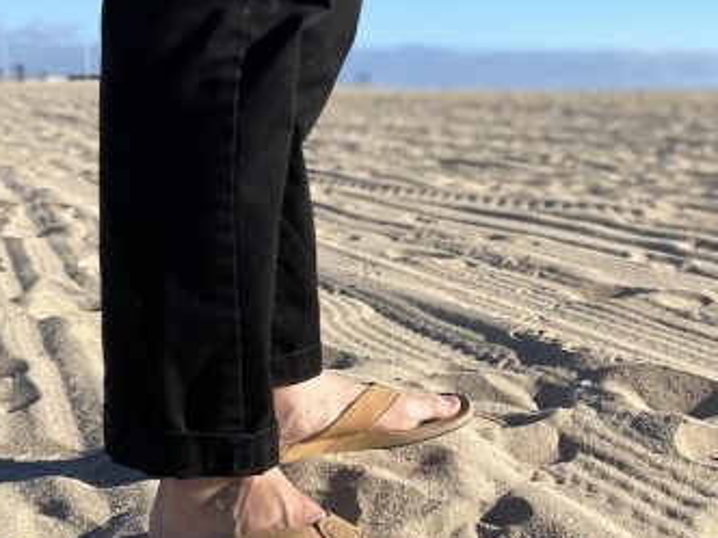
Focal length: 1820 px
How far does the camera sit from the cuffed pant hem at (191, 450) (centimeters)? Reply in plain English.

Maybe 143cm.

